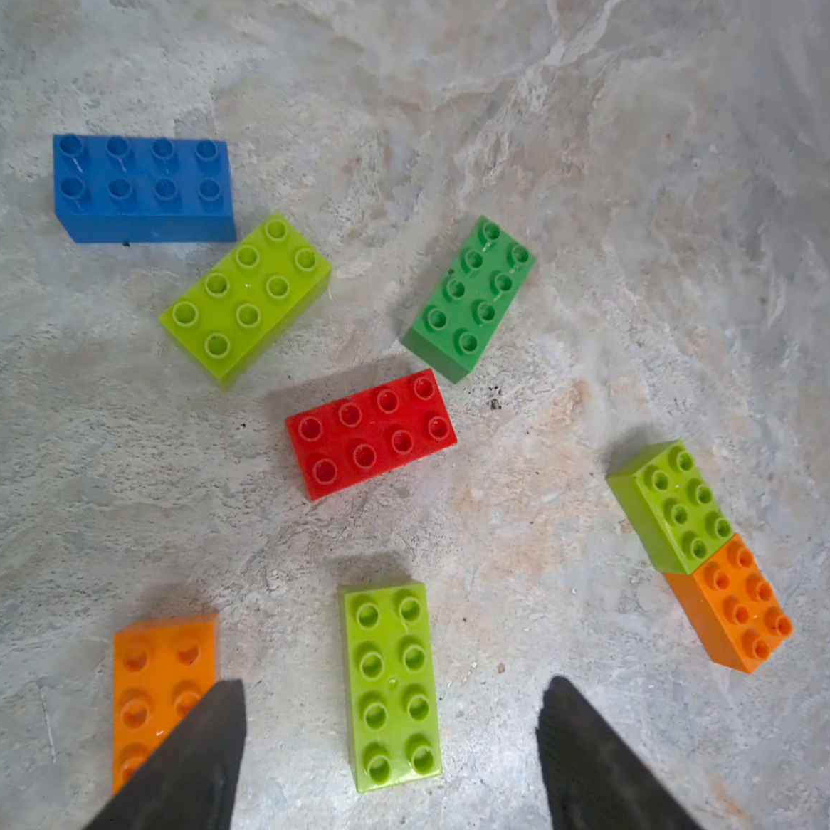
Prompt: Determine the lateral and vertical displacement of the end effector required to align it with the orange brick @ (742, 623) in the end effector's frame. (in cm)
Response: You'd move 14.7 cm to the right and 7.3 cm down.

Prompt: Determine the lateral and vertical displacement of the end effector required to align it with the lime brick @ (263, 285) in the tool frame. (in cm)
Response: The alignment correction needed for the lime brick @ (263, 285) in the tool frame is 5.1 cm to the left and 4.9 cm up.

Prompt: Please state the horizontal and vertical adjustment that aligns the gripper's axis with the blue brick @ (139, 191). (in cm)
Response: To line the gripper up with the blue brick @ (139, 191) in its own frame, it should move 9.6 cm to the left and 8.0 cm up.

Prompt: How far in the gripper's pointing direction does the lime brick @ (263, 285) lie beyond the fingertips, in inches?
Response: Still 4.9 in.

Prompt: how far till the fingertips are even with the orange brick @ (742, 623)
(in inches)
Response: Approx. 3.2 in.

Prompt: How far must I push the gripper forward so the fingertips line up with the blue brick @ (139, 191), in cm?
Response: About 13.6 cm along the axis.

